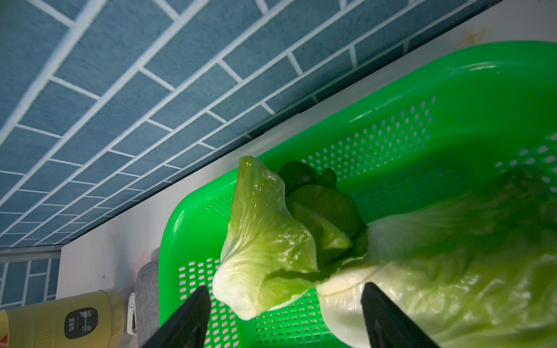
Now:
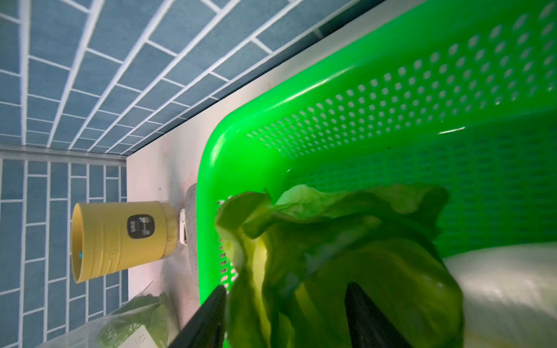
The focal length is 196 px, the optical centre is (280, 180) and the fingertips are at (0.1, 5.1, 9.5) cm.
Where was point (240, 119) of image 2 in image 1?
[198, 197]
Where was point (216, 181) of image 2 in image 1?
[177, 250]
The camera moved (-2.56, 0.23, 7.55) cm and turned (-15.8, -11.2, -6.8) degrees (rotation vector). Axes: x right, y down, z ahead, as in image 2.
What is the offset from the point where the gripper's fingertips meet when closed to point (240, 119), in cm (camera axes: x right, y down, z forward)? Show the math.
Same point in image 1: (198, 197)
Lens distortion: small, but non-square pixels can throw off triangulation
Estimated depth ≈ 16.3 cm
Right of the camera ≈ -3.4 cm
Down from the camera ≈ -4.7 cm
Offset = (right, down, depth) - fingertips = (-3.4, -4.7, 16.3) - (0.1, 5.1, 9.5) = (-3.5, -9.8, 6.8) cm
Between the fingers? no
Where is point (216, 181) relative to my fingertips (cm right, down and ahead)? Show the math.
Same point in image 1: (177, 250)
Lens distortion: small
Without the rotation = (177, 250) rotated by (15.8, 11.2, 6.8) degrees = (222, 181)
Parallax in x = 222 - 216 = 6 px, too small to triangulate
Estimated depth ≈ 19.0 cm
Right of the camera = (x - centre x) × depth / focal length = (216 - 280) × 19.0 / 196 = -6.2 cm
Down from the camera = (y - centre y) × depth / focal length = (181 - 180) × 19.0 / 196 = 0.1 cm
Offset = (right, down, depth) - fingertips = (-6.2, 0.1, 19.0) - (0.1, 5.1, 9.5) = (-6.3, -5.0, 9.5) cm
Between the fingers? no
